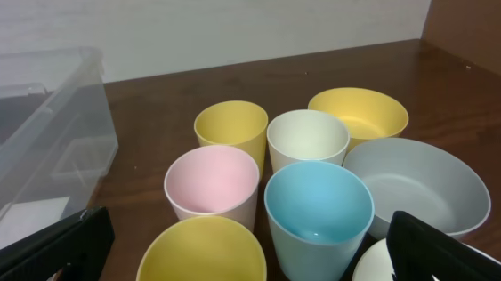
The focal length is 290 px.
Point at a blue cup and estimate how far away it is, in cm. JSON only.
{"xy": [318, 199], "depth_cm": 25.2}
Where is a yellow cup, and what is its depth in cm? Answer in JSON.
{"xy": [206, 253], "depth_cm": 21.1}
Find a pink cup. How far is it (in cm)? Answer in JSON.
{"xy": [214, 175], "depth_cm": 27.5}
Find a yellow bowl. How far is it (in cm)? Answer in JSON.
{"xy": [231, 124], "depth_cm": 33.4}
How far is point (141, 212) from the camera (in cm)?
31.4
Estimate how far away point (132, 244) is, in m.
0.281
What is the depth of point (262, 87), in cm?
52.7
